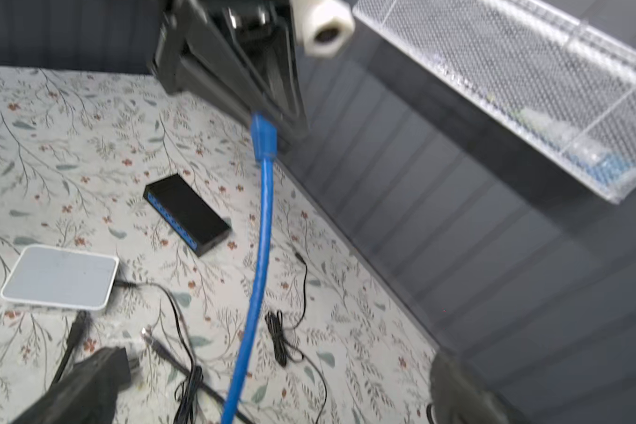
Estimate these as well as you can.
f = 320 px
**Counting pixel columns from the left edge, does the black switch come before the middle column?**
yes

**To set a sponge in the opposite half of the image from the black switch, should the robot put it in the right or left half?**
right

